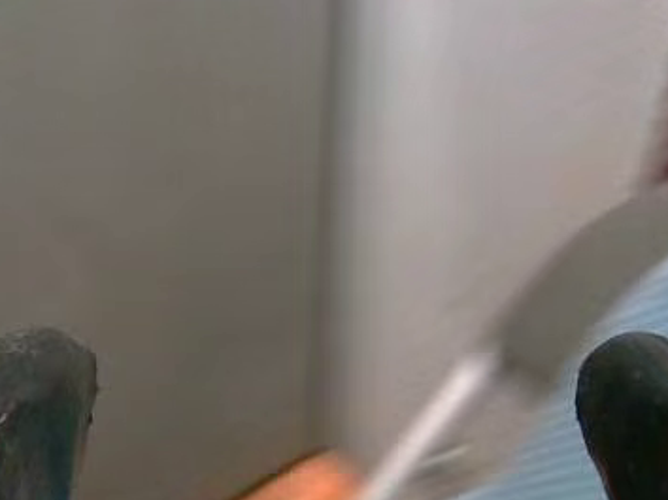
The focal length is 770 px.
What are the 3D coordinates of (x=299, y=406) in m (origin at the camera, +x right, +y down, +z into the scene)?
(-0.044, 0.192, 0.916)

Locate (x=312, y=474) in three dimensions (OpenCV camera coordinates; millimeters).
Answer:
(-28, 281, 930)

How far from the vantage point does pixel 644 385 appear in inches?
3.51

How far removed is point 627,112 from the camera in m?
0.559

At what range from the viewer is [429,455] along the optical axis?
1.767 feet

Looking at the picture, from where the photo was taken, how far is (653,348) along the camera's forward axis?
0.094m

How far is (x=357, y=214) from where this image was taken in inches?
32.40

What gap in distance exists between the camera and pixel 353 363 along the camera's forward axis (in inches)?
34.74

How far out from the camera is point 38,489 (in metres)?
0.074

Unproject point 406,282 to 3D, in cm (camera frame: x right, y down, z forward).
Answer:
(7.4, 3.5, 80.3)

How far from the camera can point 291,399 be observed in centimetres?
89.7

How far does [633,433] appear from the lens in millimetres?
90

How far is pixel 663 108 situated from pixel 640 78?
0.029 meters
